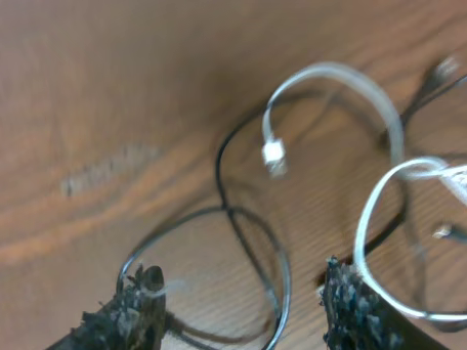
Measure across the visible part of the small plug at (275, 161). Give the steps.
True size ≈ 3.1 cm
Edges: (270, 140), (280, 176)
Size in the image = √((280 - 270)² + (176 - 140)²) = 37 px
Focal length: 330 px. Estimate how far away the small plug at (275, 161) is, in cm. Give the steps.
Depth = focal length · true size / size in the image = 330 · 3.1 / 37 = 27.6 cm
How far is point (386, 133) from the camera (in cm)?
27.4
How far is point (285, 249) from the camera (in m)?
0.258
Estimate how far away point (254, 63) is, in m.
0.286
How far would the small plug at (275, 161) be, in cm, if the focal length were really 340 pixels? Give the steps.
Depth = focal length · true size / size in the image = 340 · 3.1 / 37 = 28.5 cm
